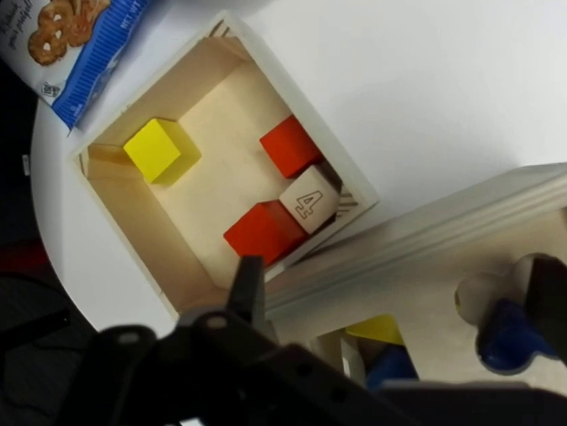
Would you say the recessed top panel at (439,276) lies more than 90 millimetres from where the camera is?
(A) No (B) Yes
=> (B) Yes
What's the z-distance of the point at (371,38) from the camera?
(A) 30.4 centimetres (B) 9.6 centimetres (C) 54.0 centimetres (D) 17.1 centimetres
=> (A) 30.4 centimetres
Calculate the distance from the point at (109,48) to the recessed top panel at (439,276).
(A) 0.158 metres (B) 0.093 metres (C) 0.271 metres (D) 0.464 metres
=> (C) 0.271 metres
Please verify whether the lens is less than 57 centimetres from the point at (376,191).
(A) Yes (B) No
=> (A) Yes
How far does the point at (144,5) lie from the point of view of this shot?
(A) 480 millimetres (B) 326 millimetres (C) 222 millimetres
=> (B) 326 millimetres
